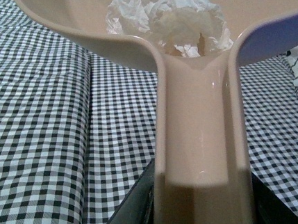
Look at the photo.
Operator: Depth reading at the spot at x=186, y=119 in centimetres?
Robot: 9.9cm
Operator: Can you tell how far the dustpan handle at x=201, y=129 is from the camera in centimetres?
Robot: 9.8cm
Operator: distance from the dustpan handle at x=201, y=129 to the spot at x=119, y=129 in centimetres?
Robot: 59.2cm
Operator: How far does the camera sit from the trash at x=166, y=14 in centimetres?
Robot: 13.8cm
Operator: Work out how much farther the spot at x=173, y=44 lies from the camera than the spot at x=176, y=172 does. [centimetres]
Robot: 5.5cm
